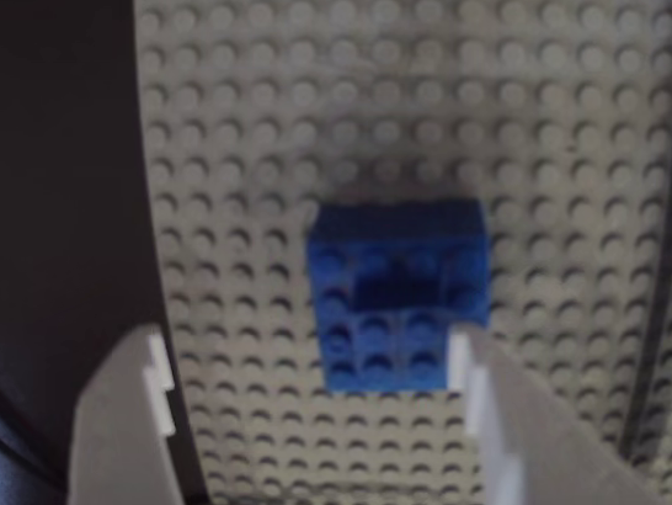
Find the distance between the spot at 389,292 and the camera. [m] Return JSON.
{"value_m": 0.116}

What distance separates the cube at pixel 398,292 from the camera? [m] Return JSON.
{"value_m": 0.116}

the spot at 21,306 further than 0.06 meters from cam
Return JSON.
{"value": true}

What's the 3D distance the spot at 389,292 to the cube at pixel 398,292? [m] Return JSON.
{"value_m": 0.002}

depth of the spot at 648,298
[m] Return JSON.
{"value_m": 0.139}

